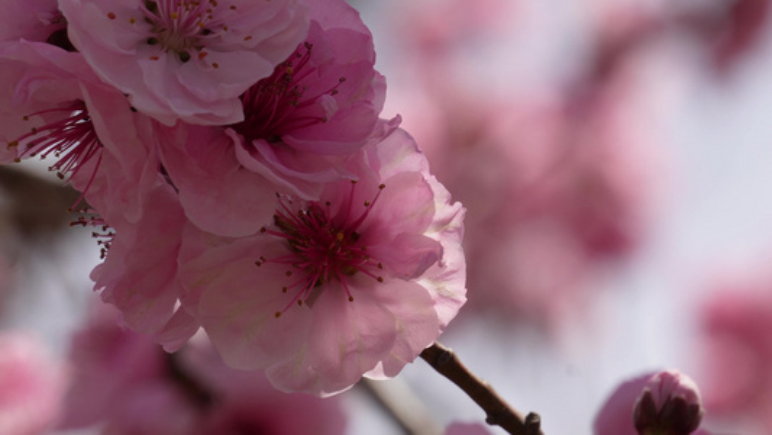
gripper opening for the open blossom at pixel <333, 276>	0.038 m.
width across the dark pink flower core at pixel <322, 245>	0.020 m.
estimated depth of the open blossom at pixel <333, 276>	0.189 m.
